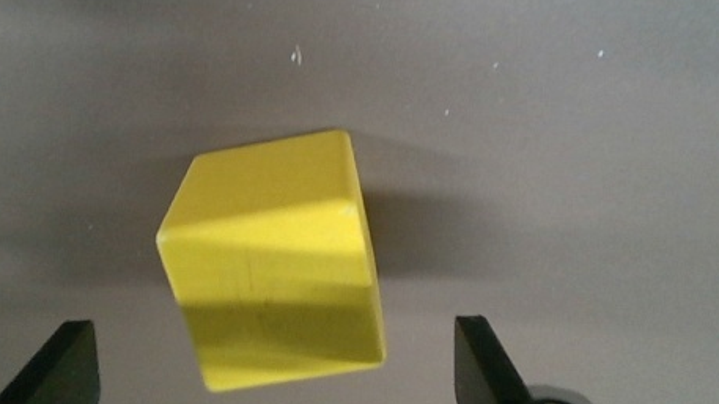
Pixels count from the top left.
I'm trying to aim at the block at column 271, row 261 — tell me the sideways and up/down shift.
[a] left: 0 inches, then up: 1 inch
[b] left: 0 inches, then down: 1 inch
a

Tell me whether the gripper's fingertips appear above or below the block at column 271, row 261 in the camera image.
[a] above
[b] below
b

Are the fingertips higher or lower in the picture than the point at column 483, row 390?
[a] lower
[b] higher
b

